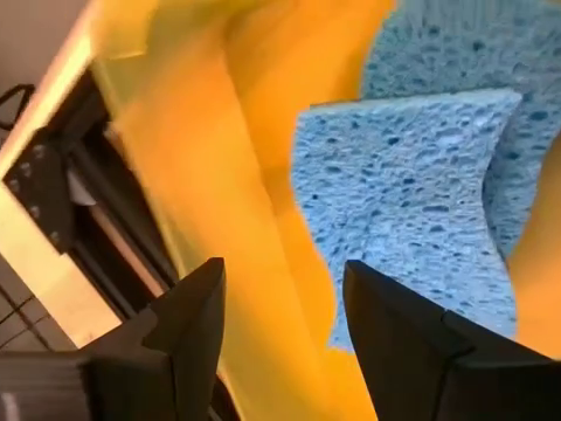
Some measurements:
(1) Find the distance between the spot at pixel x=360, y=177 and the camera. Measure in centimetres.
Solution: 12.8 centimetres.
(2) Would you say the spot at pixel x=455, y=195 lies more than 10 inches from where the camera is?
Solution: No.
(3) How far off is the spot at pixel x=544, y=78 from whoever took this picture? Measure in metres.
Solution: 0.113 metres.
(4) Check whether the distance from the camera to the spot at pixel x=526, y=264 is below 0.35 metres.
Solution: Yes.
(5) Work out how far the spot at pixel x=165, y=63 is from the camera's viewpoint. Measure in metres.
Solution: 0.138 metres.
